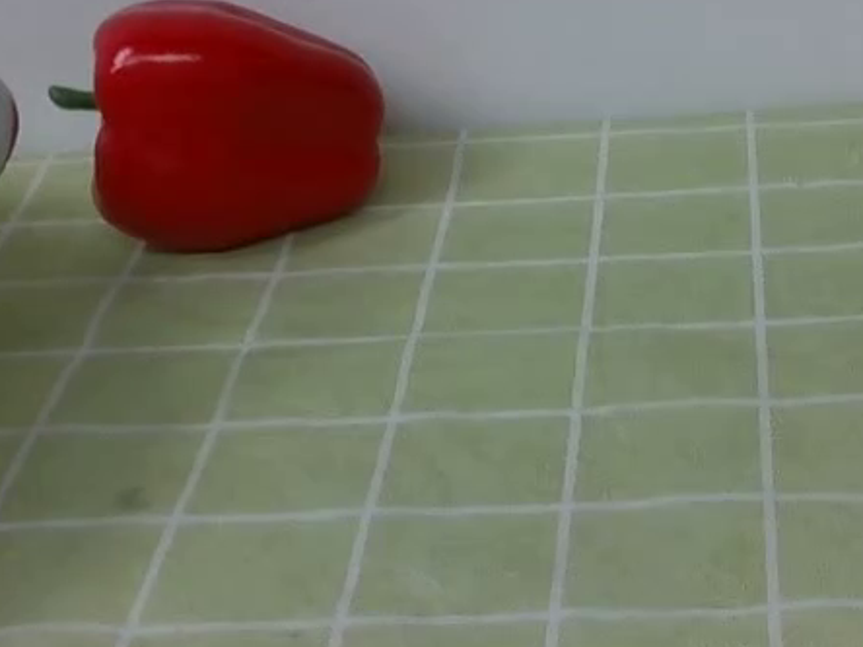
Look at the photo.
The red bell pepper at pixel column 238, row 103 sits 48.8 centimetres from the camera.
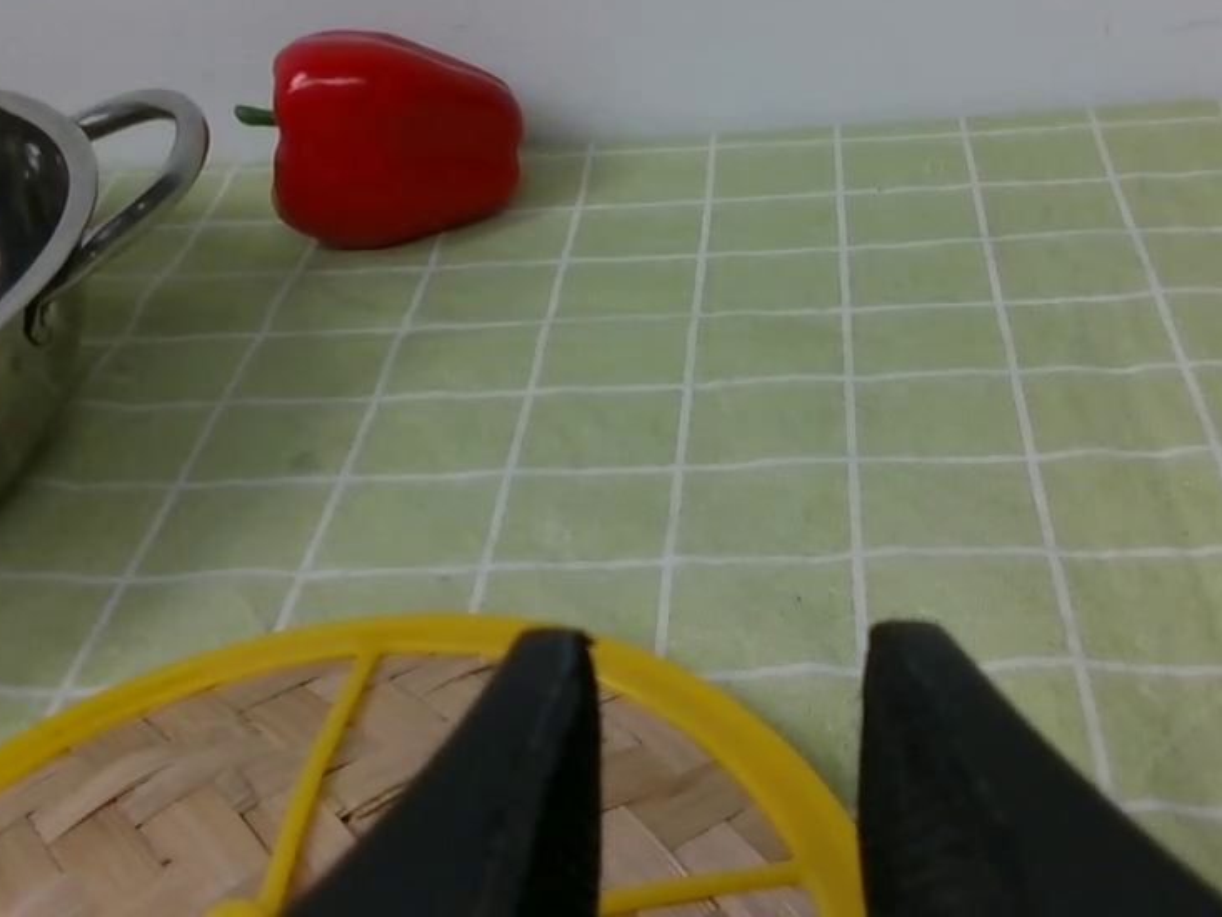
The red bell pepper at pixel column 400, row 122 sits 48.8 centimetres from the camera.
